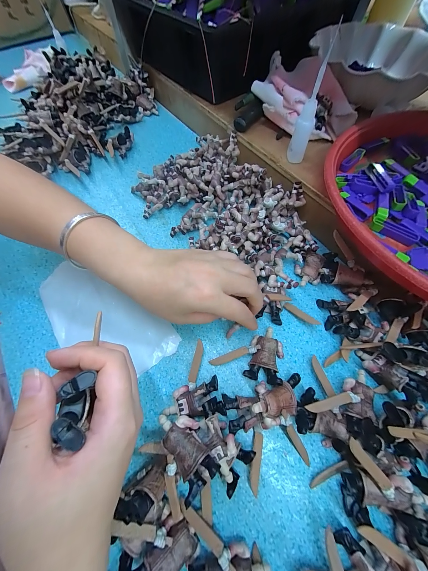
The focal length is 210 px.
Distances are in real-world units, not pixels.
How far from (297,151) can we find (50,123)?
41.7 cm

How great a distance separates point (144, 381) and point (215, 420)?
0.306 feet

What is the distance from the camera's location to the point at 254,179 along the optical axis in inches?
11.95

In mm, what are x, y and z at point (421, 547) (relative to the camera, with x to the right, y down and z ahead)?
(147, 186, 148)

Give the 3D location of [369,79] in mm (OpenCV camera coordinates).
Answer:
(228, -301, 306)

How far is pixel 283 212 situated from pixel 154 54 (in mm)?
438

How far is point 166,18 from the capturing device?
32.7 cm

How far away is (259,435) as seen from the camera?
20.3cm

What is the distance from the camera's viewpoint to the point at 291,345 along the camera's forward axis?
0.245 metres

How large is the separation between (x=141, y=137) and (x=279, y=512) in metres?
0.606

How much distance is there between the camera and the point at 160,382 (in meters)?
0.233

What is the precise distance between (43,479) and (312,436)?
8.42 inches

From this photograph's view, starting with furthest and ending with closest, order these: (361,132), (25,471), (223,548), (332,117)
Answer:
1. (332,117)
2. (361,132)
3. (223,548)
4. (25,471)

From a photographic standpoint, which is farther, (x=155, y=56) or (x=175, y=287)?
(x=155, y=56)

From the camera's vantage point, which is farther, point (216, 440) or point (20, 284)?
point (20, 284)

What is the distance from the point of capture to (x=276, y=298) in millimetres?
249

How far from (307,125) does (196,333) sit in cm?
29.3

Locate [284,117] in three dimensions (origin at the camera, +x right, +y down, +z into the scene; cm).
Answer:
(10.6, -25.1, 31.3)

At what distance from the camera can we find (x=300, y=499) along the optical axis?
0.607 feet

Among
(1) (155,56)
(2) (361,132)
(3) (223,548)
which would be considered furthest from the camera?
(1) (155,56)

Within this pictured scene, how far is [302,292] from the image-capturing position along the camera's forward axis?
275 millimetres

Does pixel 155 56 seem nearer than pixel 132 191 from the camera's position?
No

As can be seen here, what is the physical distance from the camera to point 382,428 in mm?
186
